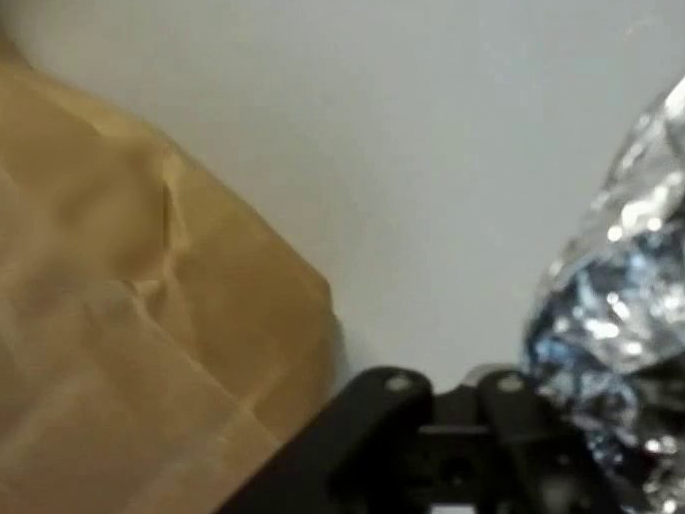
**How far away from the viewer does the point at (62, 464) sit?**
24.1cm

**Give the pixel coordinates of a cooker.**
I can't spot any cooker.

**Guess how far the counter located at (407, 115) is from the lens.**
24.6cm

